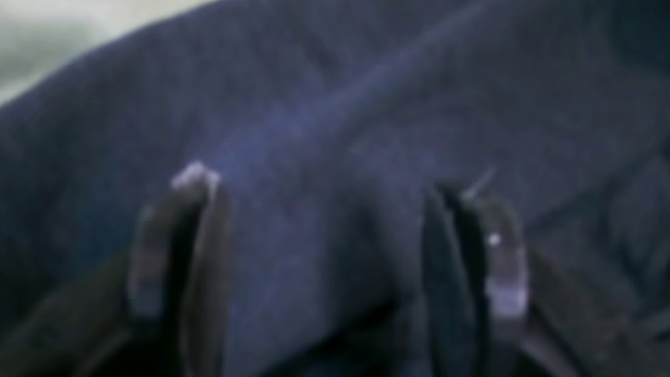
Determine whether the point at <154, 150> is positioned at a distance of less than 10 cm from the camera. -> no
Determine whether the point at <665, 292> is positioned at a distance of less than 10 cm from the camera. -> no
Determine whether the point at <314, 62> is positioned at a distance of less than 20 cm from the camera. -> yes
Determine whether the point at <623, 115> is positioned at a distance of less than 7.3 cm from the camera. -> no
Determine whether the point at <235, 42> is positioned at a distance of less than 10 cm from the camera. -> no
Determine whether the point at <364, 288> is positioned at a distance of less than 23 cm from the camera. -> yes
